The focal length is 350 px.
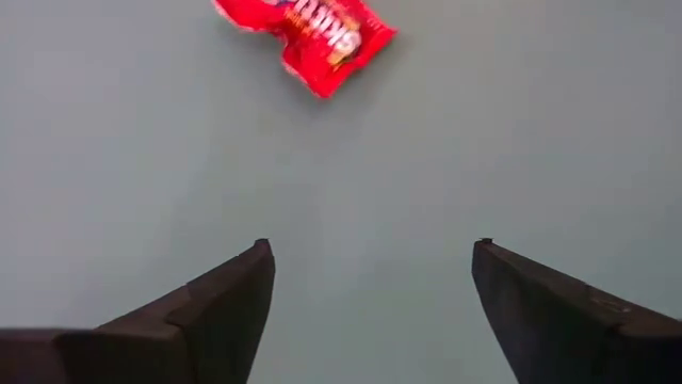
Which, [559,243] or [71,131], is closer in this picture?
[71,131]

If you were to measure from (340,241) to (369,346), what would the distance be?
5.8 centimetres

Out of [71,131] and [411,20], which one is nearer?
[71,131]

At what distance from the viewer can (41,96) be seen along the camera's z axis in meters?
0.18

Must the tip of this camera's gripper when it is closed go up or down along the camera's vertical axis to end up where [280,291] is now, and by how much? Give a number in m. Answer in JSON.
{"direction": "down", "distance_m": 0.031}

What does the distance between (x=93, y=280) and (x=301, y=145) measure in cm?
12.5

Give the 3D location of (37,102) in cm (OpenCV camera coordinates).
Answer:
(-15.9, -4.8, 17.7)

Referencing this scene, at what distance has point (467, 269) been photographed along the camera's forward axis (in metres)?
0.20

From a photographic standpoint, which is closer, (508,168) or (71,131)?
(71,131)

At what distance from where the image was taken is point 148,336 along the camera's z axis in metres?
0.05

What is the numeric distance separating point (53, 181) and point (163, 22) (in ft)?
0.34

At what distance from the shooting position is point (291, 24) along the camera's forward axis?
0.18 metres

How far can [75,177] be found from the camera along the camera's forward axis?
175 millimetres

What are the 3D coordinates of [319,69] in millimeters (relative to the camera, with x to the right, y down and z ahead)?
(-13, -66, 180)

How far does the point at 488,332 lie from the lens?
194 millimetres

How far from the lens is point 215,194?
0.18 metres

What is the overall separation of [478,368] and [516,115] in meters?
0.15

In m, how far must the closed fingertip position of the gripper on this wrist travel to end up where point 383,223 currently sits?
0.09

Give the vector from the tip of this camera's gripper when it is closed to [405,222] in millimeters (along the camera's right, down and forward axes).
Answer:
(25, -4, 86)

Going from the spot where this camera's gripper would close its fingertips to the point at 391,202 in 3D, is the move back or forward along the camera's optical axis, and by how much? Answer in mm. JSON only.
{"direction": "forward", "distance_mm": 86}

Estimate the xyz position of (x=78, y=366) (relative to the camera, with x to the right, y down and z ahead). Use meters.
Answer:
(-0.029, 0.019, 0.038)

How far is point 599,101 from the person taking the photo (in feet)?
0.73

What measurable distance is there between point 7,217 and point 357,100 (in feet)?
0.62

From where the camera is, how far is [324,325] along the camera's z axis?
0.18m

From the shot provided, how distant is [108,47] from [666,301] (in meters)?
0.36
